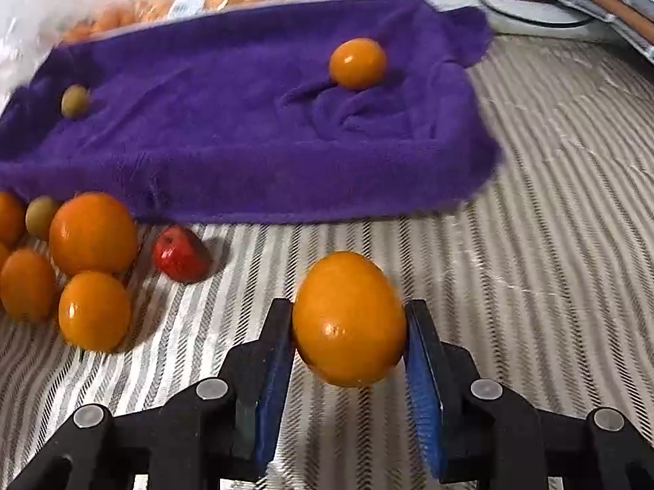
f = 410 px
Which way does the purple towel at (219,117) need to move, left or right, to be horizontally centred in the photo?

right

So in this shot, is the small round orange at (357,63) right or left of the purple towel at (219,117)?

right

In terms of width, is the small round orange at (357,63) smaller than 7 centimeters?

Yes

